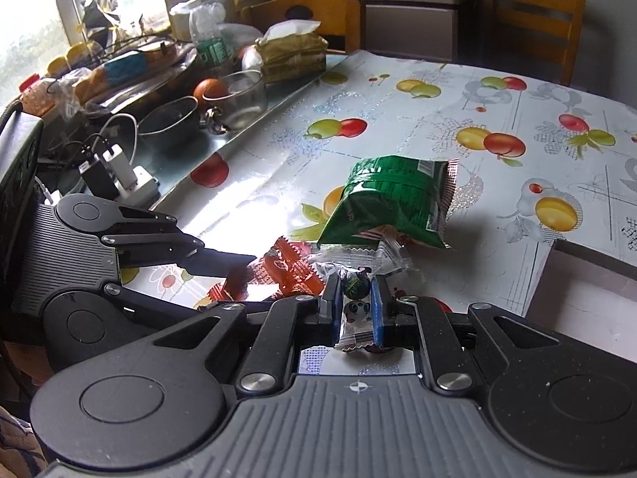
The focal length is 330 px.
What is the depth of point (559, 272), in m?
0.271
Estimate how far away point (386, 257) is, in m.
0.283
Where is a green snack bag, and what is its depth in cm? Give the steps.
Location: (406, 194)
Opposite edges: (341, 198), (450, 202)
Apparent size = sqrt((450 - 341)^2 + (202 - 198)^2) = 109 px
Real size ≈ 10.3 cm
Distance from the camera = focal length * real size / apparent size = 330 * 10.3 / 109 = 31.2 cm
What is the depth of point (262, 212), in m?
0.392
